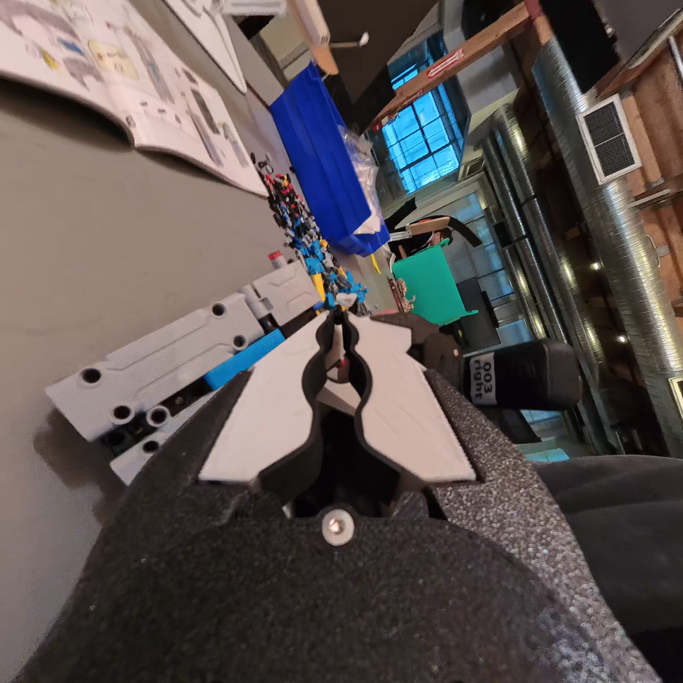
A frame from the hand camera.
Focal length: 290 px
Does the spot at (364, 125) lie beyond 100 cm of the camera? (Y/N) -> Y
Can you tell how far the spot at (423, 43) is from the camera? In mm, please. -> About 4704 mm from the camera.
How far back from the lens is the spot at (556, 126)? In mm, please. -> The spot at (556, 126) sits about 3028 mm away.
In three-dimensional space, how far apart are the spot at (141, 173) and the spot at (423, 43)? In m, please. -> 6.740 m or so.
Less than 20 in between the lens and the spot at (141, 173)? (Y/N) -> Y
